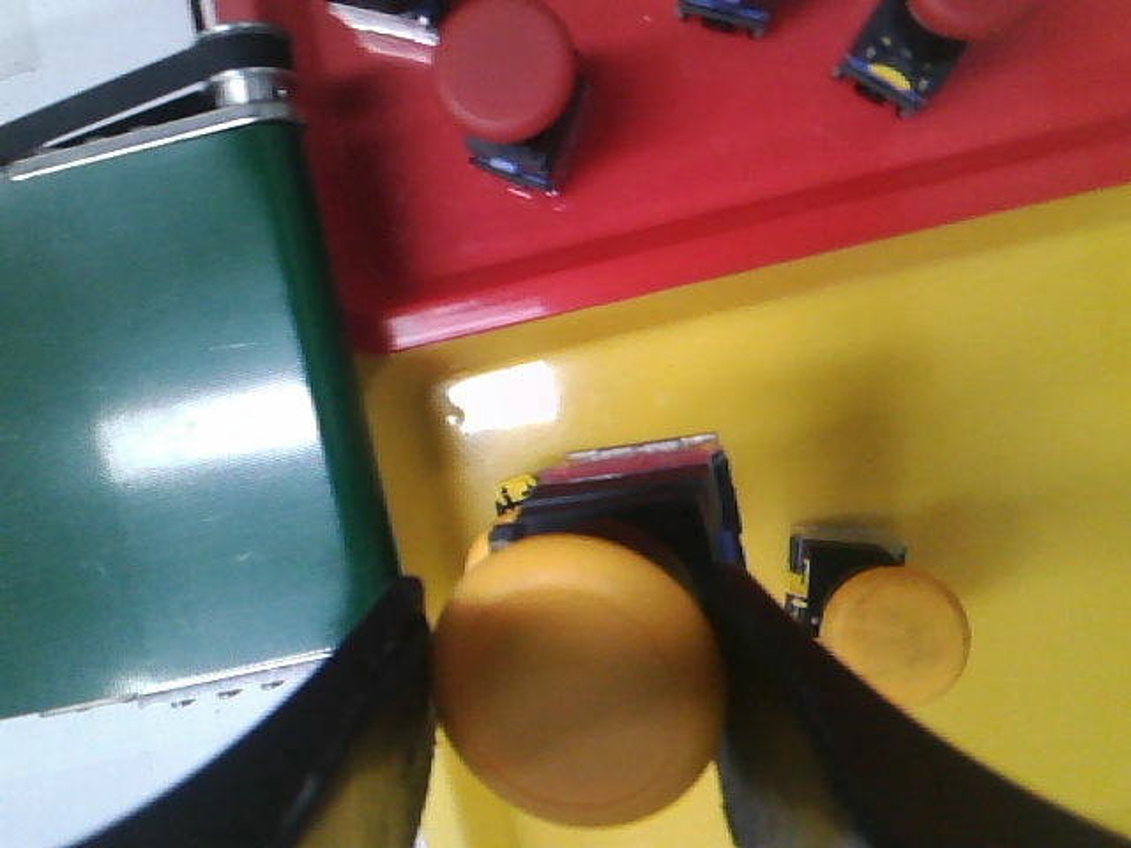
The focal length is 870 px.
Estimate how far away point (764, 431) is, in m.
0.304
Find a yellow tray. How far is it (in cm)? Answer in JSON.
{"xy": [925, 387], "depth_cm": 29.9}
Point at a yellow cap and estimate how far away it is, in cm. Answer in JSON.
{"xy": [578, 672], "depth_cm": 9.8}
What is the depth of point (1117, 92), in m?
0.288
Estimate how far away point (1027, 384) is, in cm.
29.7
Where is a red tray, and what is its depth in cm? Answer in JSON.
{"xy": [728, 159], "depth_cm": 29.9}
